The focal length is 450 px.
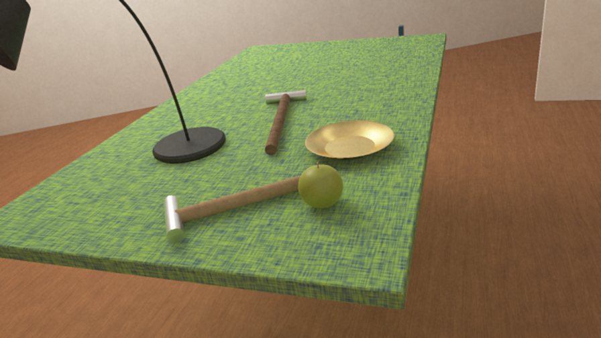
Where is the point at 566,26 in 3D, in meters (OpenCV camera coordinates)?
(1.415, -0.758, 2.414)

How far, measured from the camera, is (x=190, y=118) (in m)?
1.221

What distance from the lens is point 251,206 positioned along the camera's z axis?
0.777 metres

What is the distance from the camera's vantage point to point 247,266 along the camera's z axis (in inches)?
25.10

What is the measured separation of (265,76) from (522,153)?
1.351 meters

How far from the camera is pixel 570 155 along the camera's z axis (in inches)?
80.89

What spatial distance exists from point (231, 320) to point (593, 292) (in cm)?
110.0

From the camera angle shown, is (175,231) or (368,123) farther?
(368,123)

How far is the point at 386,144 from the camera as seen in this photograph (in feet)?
2.847

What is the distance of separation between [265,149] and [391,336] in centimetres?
72.0

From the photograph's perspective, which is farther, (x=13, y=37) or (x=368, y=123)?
(x=368, y=123)

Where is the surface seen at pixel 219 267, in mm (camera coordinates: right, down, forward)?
(-115, 140, 644)

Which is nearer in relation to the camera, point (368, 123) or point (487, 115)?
point (368, 123)

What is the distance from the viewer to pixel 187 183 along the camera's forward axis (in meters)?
0.887

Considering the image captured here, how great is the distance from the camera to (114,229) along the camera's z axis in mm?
772

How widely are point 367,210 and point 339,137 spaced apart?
0.284 m

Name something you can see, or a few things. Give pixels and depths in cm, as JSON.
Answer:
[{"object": "plate", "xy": [349, 139], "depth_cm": 95.3}, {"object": "hammer", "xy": [280, 115], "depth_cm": 107.7}]

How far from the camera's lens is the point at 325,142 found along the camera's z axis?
953 millimetres
